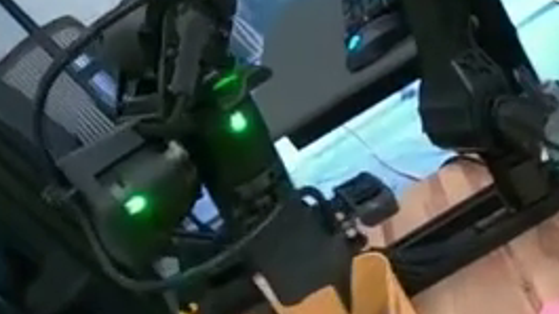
Is the point at 237,169 or is the point at 547,224 the farther one from the camera?
Answer:
point at 547,224
What's the range from the camera to the point at 328,234? (in centimetres)
Answer:
47
The point at 555,266 — depth? (in centimetres)
Answer:
58
